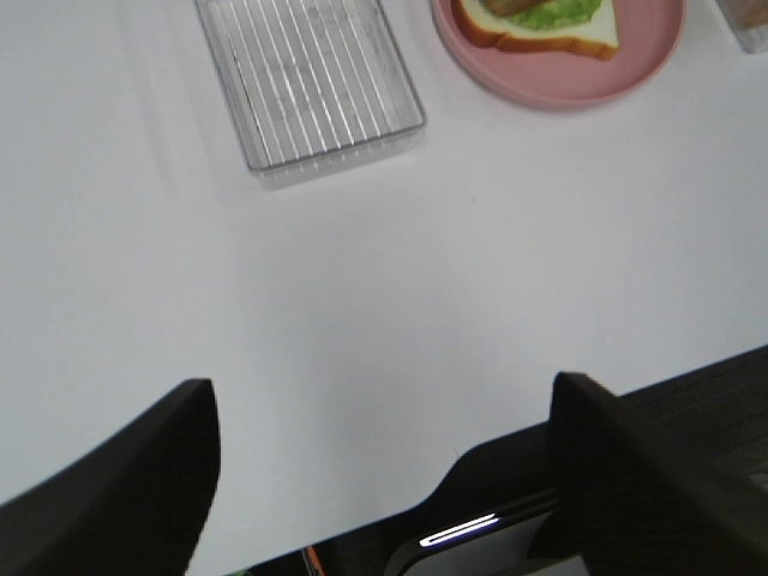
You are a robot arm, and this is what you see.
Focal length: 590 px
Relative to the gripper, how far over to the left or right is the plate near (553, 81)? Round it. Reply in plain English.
The left-right offset of the plate near (553, 81) with respect to the end effector is 15 centimetres to the right.
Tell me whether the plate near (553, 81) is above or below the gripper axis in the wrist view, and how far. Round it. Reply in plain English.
In the gripper frame, the vertical correction needed to align with the plate near (553, 81) is 4 centimetres up.
